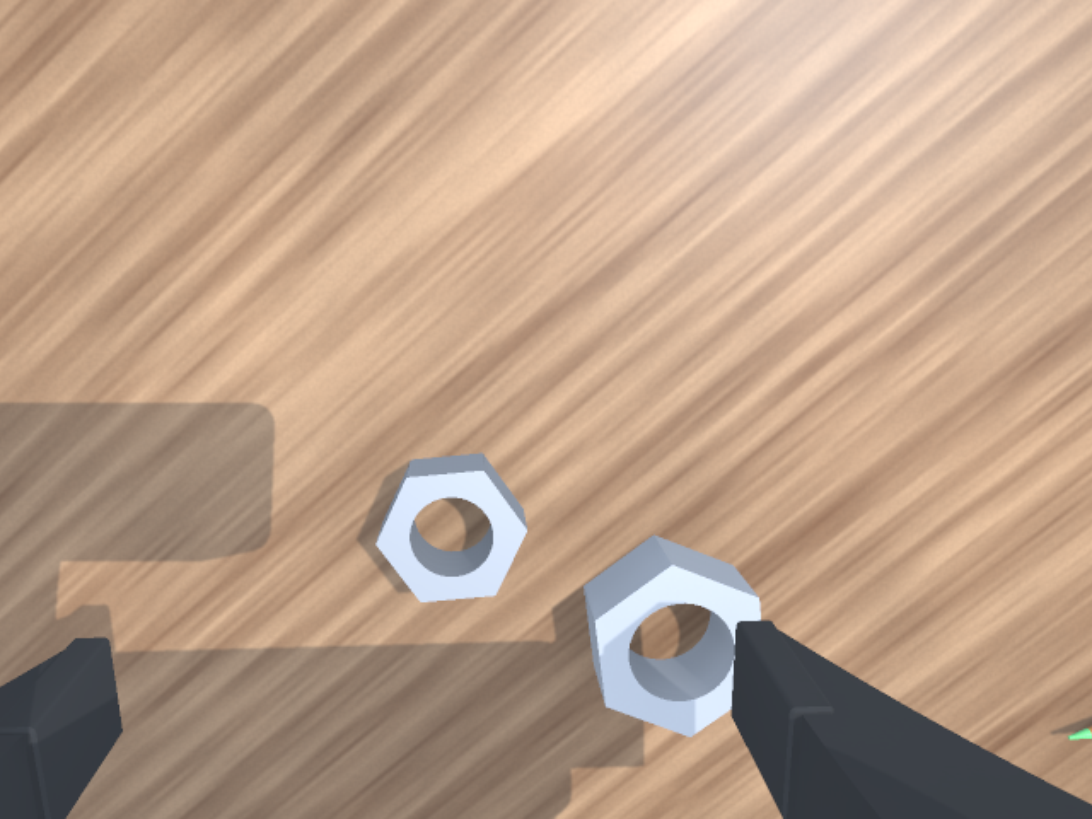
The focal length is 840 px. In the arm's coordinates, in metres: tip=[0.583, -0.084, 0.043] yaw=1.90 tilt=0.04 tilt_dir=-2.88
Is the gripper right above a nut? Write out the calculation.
Nut: at (453, 567)
Where the gripper would land: (434, 586)
Gap right in the image ≈ 0.005 m
Gap up in the image ≈ 0.008 m
Image right, in the arm's axes = (cos(yaw), sin(yaw)) = (cos(1.90), sin(1.90)) = (-0.323, 0.946)
Image up, in the arm's axes = (-sin(yaw), cos(yaw)) = (-0.946, -0.323)
Move = gap right * image right + gap up * image up = 0.005 * (-0.323, 0.946) + 0.008 * (-0.946, -0.323) = (-0.009, 0.002) m
Target = tip + move = (0.583, -0.084) + (-0.009, 0.002) = (0.574, -0.082) m
Distance to move = sqrt((-0.009)^2 + 0.002^2) = 0.009 m
Lined up (within 0.02 m)? 0.009 < 0.02, so yes
